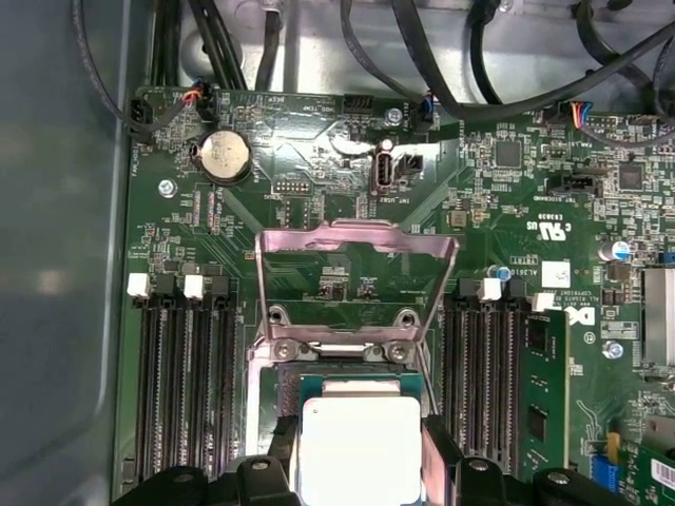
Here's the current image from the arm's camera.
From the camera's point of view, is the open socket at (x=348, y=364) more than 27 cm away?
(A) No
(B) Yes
(A)
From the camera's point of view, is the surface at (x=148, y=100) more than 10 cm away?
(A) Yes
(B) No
(A)
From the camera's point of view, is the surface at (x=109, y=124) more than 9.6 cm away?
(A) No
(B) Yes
(B)
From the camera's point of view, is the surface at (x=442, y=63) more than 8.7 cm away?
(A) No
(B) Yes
(B)
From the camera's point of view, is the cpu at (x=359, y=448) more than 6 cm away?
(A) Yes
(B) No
(A)
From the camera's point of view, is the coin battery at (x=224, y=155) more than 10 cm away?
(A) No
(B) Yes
(B)
